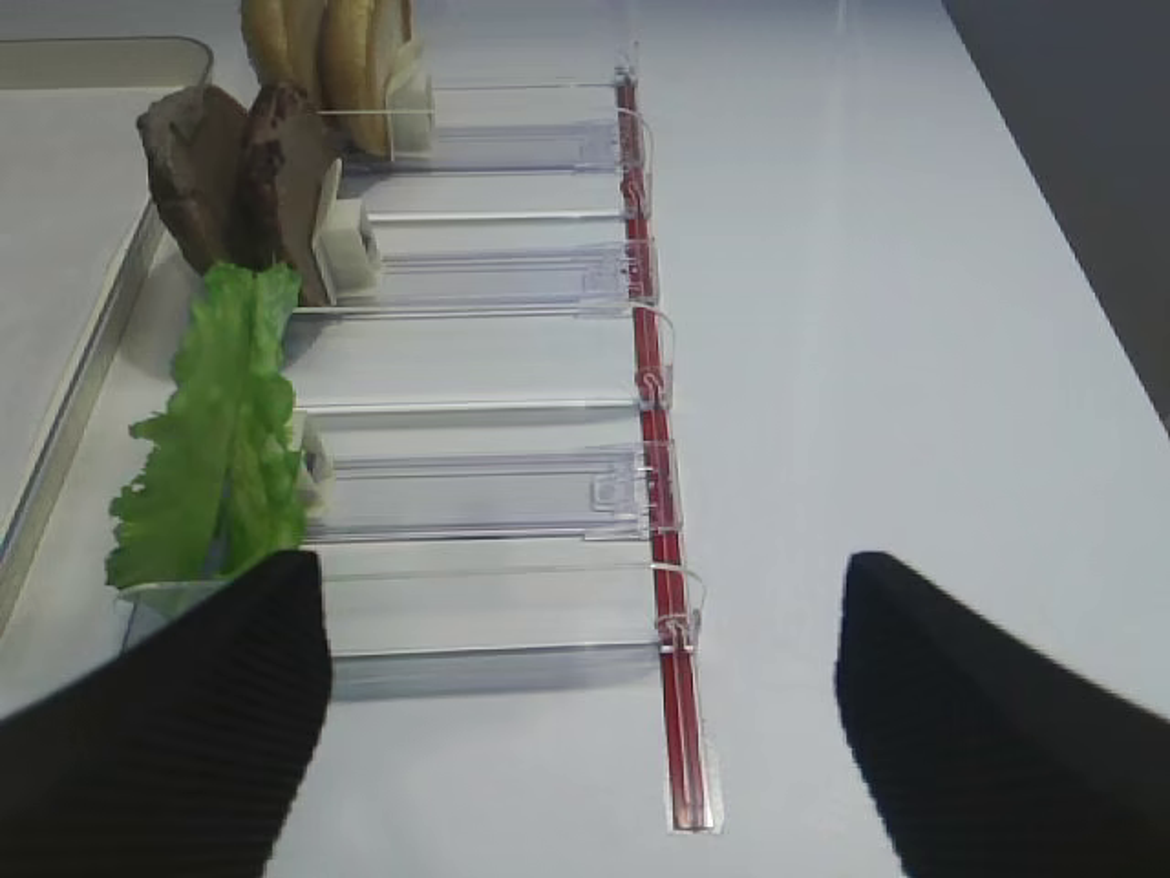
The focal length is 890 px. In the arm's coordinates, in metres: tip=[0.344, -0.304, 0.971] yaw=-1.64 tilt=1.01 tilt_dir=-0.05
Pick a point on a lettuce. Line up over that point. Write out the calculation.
Lettuce: at (220, 430)
Where the gripper would land: (597, 852)
Error right in the picture ≈ -0.108 m
Error up in the picture ≈ 0.098 m
Picture right, in the arm's axes = (cos(yaw), sin(yaw)) = (cos(-1.64), sin(-1.64)) = (-0.069, -0.998)
Picture up, in the arm's axes = (-sin(yaw), cos(yaw)) = (0.998, -0.069)
Move = error right · picture right + error up · picture up = -0.108 · (-0.069, -0.998) + 0.098 · (0.998, -0.069) = (0.105, 0.101) m
Target = tip + move = (0.344, -0.304) + (0.105, 0.101) = (0.449, -0.203) m
Length of the move = √(0.105² + 0.101²) = 0.146 m
Lined up already (within 0.02 m)? 0.146 ≥ 0.02, so no
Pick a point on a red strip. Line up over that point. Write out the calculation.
Red strip: at (657, 476)
Where the gripper would land: (597, 852)
Error right in the picture ≈ 0.024 m
Error up in the picture ≈ 0.130 m
Picture right, in the arm's axes = (cos(yaw), sin(yaw)) = (cos(-1.64), sin(-1.64)) = (-0.069, -0.998)
Picture up, in the arm's axes = (-sin(yaw), cos(yaw)) = (0.998, -0.069)
Move = error right · picture right + error up · picture up = 0.024 · (-0.069, -0.998) + 0.130 · (0.998, -0.069) = (0.128, -0.033) m
Target = tip + move = (0.344, -0.304) + (0.128, -0.033) = (0.472, -0.337) m
Length of the move = √(0.128² + (-0.033)²) = 0.132 m
Lined up already (within 0.02 m)? 0.132 ≥ 0.02, so no
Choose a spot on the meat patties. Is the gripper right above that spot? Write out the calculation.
Meat patties: at (227, 172)
Where the gripper would land: (597, 852)
Error right in the picture ≈ -0.140 m
Error up in the picture ≈ 0.226 m
Picture right, in the arm's axes = (cos(yaw), sin(yaw)) = (cos(-1.64), sin(-1.64)) = (-0.069, -0.998)
Picture up, in the arm's axes = (-sin(yaw), cos(yaw)) = (0.998, -0.069)
Move = error right · picture right + error up · picture up = -0.140 · (-0.069, -0.998) + 0.226 · (0.998, -0.069) = (0.235, 0.124) m
Target = tip + move = (0.344, -0.304) + (0.235, 0.124) = (0.579, -0.180) m
Length of the move = √(0.235² + 0.124²) = 0.266 m
Lined up (within 0.02 m)? 0.266 ≥ 0.02, so no
